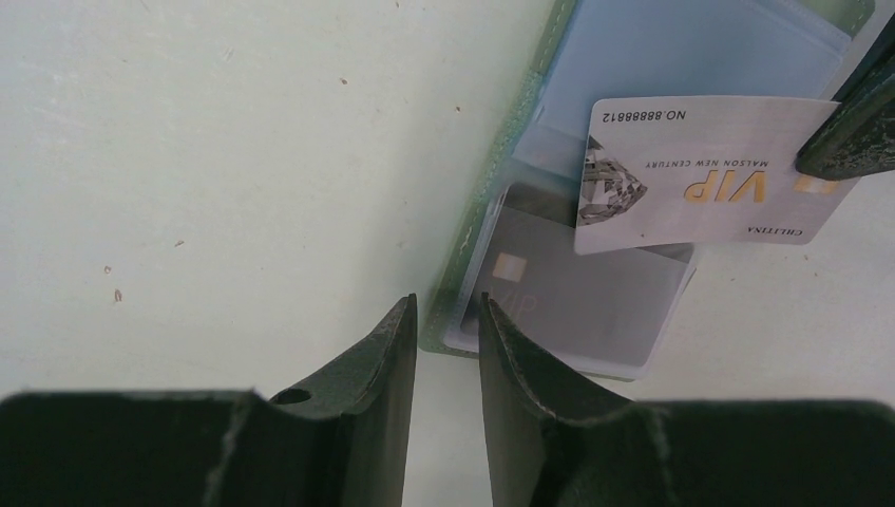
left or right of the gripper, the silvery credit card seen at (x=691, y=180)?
Right
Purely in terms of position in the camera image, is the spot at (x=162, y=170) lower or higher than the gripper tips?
Higher
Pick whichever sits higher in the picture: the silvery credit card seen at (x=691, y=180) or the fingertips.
The silvery credit card seen at (x=691, y=180)
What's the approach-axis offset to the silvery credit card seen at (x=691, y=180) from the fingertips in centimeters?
Around 2.6cm
